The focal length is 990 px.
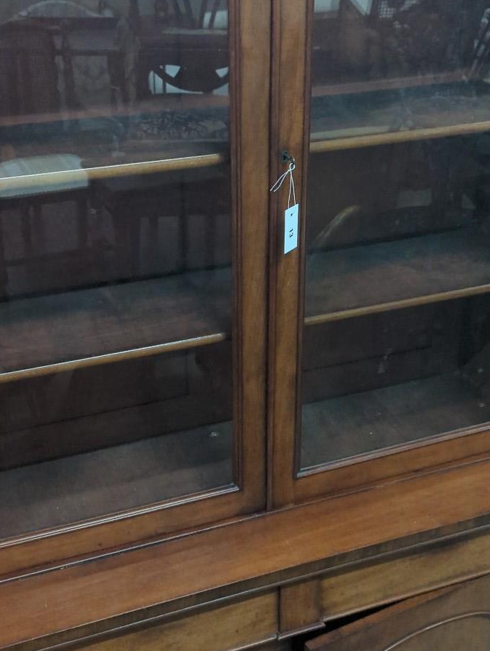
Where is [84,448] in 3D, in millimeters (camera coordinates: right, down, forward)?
(-228, 175, 1411)

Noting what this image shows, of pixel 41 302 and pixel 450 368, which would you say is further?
pixel 450 368

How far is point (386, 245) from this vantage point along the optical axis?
1.44 meters

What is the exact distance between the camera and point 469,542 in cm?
145

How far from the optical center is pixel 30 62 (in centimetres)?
114

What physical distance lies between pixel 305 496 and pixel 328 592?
0.44ft

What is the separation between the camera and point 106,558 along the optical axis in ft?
4.25

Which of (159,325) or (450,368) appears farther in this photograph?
(450,368)

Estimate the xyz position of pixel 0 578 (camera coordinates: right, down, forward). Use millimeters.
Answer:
(-307, 317, 1256)

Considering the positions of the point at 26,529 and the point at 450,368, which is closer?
the point at 26,529

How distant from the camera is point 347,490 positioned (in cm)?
142

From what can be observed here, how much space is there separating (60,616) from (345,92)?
29.4 inches

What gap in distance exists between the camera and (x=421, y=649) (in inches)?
59.0

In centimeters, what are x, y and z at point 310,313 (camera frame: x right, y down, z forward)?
(9, -2, 132)

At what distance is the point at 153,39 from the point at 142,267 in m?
0.31

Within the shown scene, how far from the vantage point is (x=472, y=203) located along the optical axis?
4.69 ft

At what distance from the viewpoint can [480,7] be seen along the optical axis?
1305 millimetres

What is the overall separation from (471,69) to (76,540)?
2.70ft

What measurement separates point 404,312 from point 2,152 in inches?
25.0

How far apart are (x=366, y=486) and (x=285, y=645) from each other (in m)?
0.25

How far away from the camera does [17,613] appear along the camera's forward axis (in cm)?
122
